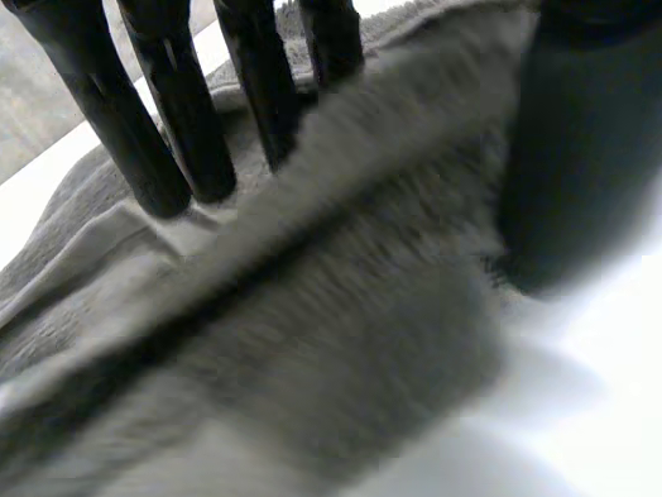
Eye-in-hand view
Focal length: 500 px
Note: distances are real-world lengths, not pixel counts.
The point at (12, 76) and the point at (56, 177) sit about 7 inches from each other.
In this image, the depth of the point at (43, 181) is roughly 24 inches.
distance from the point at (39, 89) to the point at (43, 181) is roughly 6 inches
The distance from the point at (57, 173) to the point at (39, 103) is 5 inches.
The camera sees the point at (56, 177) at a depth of 24 inches.
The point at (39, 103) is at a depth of 27 inches.
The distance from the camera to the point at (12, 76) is 26 inches.
